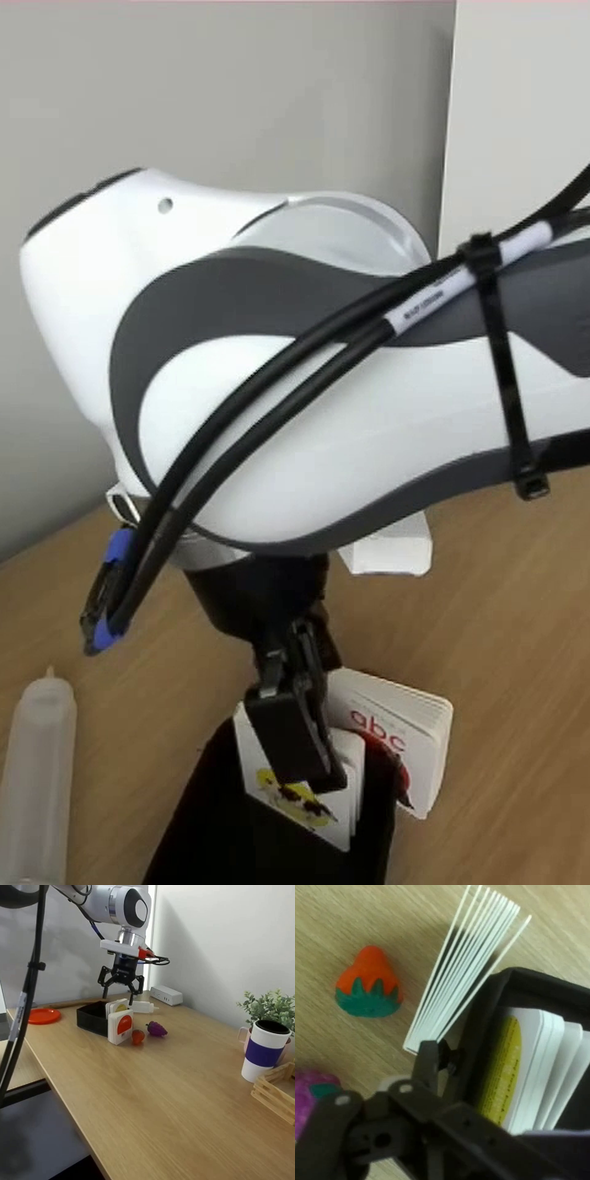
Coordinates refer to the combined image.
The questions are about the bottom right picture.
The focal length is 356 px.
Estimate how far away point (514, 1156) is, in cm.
7.8
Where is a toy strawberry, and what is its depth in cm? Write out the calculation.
Position in the image: (369, 984)
Edge pixels: (337, 1002), (394, 972)
Size in the image = √((394 − 337)² + (1002 − 972)²) = 64 px
Actual size ≈ 4.1 cm
Depth = focal length × actual size / size in the image = 356 × 4.1 / 64 = 22.8 cm
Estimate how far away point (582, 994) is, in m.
0.221
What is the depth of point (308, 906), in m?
0.258
